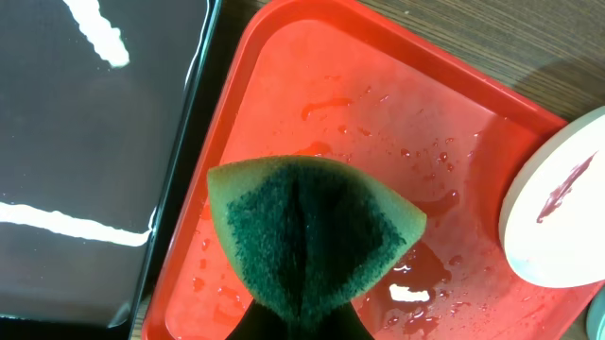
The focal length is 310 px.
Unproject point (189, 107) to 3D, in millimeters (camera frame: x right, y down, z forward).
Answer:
(-69, -39, 186)

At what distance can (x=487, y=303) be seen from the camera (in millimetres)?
306

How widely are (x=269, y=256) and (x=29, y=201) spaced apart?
206mm

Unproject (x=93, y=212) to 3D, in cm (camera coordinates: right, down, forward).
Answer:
(-13.8, 2.7, 19.9)

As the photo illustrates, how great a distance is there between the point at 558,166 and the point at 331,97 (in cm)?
19.0

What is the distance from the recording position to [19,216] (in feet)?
0.63

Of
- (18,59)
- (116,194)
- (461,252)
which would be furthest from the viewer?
(461,252)

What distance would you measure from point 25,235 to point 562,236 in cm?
42.6

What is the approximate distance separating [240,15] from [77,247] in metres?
0.19

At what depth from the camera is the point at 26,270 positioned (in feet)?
0.67

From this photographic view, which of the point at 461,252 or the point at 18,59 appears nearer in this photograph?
the point at 18,59

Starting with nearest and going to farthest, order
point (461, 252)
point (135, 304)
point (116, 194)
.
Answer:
point (116, 194)
point (135, 304)
point (461, 252)

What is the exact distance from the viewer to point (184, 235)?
212mm

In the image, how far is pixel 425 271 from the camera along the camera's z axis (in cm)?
27.5

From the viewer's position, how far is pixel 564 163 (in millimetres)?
238

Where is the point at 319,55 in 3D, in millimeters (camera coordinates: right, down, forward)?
(10, -73, 194)

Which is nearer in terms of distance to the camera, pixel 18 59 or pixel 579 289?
pixel 18 59

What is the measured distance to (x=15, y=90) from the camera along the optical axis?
168mm

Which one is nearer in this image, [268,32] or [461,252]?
[268,32]

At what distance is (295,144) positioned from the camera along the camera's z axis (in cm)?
21.1

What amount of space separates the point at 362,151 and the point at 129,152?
0.15 meters

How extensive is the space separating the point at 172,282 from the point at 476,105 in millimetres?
262

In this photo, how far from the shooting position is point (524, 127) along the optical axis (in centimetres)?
24.2
